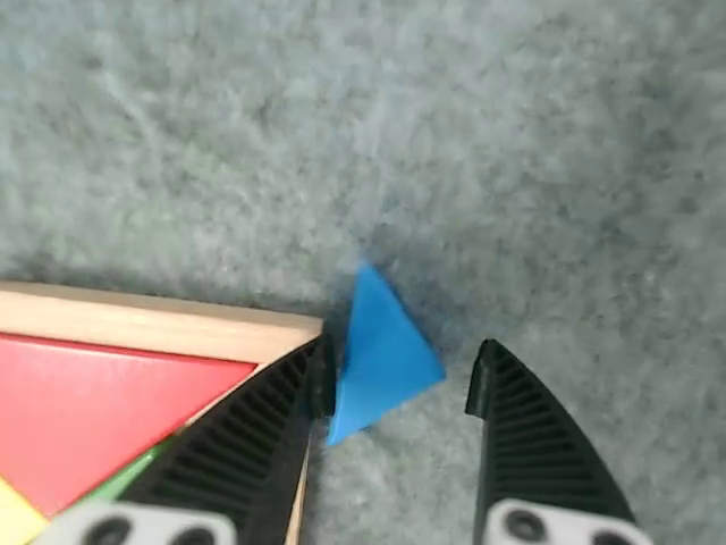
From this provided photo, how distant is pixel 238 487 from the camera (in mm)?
82

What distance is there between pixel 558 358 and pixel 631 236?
0.034 meters

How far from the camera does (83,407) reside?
0.405ft

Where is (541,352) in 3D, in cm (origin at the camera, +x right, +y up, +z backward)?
(4.6, -2.2, -12.9)

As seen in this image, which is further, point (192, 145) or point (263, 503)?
point (192, 145)

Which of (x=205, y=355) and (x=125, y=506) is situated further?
(x=205, y=355)

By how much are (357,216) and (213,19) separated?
0.053 metres

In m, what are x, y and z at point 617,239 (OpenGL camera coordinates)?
(0.062, 0.006, -0.123)

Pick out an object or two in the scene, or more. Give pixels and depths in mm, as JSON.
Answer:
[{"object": "small blue triangle", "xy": [380, 345], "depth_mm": 120}]

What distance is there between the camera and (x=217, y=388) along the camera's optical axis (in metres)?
0.122

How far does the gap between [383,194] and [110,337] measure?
0.234 feet

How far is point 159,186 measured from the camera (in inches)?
4.74

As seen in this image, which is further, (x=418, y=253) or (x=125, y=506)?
(x=418, y=253)

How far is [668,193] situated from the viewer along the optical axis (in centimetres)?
12.0

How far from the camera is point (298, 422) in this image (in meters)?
0.102

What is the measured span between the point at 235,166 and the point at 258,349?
0.140 ft

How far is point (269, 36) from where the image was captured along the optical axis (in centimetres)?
11.3

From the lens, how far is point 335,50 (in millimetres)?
113
